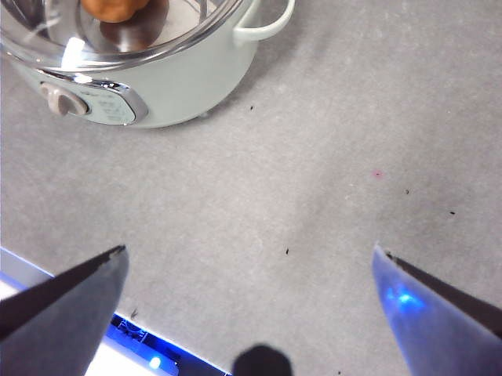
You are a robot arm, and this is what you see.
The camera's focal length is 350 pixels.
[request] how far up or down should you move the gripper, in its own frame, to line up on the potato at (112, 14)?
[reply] 103 mm up
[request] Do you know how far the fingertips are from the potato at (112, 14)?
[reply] around 306 mm
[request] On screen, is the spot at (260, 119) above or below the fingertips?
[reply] above
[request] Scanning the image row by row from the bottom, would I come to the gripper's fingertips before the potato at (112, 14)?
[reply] yes
